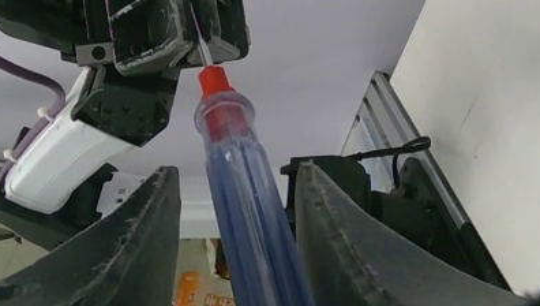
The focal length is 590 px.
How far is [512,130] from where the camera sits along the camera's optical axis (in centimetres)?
49.3

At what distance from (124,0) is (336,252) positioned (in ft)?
0.63

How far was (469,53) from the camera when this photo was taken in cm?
58.9

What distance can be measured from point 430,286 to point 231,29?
0.666 ft

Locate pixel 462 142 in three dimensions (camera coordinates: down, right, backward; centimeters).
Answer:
(-1.1, 18.1, -56.5)

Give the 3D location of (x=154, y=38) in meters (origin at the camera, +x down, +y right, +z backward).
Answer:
(-0.049, -0.050, -0.250)

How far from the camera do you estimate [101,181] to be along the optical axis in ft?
1.86

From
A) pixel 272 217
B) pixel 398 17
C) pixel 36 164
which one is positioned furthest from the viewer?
pixel 398 17

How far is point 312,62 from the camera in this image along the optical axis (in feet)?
2.73

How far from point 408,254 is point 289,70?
30.00 inches

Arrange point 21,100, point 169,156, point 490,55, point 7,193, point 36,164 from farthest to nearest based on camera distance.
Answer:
point 169,156, point 21,100, point 490,55, point 7,193, point 36,164

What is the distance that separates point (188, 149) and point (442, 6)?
1.445ft

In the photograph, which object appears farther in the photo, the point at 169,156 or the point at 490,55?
the point at 169,156

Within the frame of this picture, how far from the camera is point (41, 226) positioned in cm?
52.6

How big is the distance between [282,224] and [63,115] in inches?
13.26

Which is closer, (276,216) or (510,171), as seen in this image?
(276,216)

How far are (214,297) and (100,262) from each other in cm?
91.3

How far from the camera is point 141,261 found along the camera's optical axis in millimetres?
88

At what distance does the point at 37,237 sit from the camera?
54.0 centimetres

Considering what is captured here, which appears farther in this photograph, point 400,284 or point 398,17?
point 398,17

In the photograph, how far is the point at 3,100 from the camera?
2.794 feet

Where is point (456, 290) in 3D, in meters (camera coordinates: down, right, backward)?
(0.016, 0.023, -0.074)

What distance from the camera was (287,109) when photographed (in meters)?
0.89
